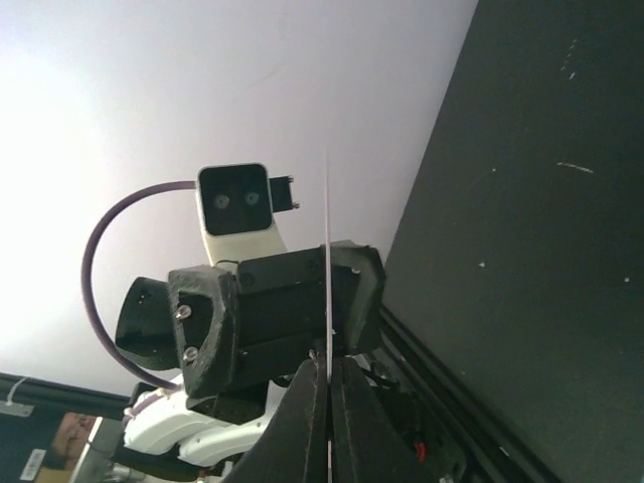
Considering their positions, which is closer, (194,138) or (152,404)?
(152,404)

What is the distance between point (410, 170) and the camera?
0.709m

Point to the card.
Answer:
(328, 242)

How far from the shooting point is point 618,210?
0.287 m

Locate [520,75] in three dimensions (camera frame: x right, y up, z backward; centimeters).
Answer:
(23.5, 19.3, -45.1)

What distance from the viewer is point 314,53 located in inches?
25.45

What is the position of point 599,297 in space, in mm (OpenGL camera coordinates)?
(204, -40, -283)

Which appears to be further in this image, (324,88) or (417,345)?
(324,88)

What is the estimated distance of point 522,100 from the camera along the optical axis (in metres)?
0.436

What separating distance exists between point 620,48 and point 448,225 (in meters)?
0.248

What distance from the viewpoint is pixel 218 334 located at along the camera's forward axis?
162 mm

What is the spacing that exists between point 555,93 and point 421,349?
320 millimetres

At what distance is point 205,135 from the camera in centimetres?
64.2

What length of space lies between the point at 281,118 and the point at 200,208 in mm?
469

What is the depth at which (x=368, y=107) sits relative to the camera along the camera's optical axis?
67.8 cm

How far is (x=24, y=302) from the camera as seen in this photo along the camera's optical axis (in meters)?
0.633

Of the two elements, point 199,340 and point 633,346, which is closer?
point 199,340

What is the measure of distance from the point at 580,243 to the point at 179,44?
0.603 metres
